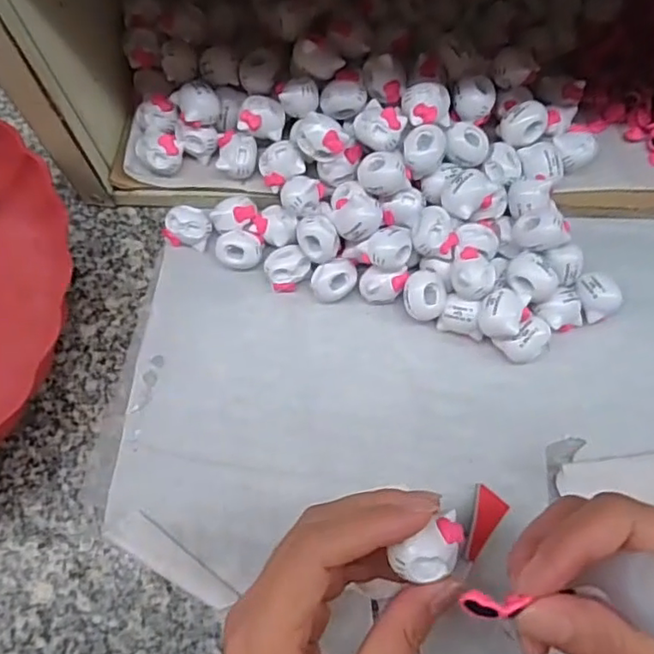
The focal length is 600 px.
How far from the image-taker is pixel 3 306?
33.3 centimetres

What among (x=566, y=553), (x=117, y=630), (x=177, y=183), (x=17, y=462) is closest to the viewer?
(x=566, y=553)

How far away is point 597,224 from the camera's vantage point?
348mm

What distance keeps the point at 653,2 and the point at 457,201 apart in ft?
0.639

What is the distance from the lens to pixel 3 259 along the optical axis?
0.342m

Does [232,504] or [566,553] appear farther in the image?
[232,504]

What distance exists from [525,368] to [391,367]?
0.070 metres

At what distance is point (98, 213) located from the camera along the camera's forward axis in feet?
1.171

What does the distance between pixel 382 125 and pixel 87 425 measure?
0.218m

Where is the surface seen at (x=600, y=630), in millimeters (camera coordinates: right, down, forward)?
(80, 89, 177)

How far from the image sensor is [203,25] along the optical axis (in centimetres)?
33.8

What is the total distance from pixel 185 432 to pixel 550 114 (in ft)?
0.848

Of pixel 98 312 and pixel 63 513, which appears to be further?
pixel 98 312

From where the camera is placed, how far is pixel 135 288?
13.40 inches

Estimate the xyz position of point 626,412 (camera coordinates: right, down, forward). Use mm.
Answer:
(151, 43, 306)

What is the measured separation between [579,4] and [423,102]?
0.150 m

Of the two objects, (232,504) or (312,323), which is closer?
(232,504)

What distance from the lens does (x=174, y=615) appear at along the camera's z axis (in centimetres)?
28.1

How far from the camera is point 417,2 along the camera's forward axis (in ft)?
1.128

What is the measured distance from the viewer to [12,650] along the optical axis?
0.278m

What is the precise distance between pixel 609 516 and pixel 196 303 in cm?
21.9

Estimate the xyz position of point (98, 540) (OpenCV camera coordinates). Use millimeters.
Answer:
(-111, 103, 292)

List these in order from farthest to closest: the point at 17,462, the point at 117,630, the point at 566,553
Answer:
1. the point at 17,462
2. the point at 117,630
3. the point at 566,553
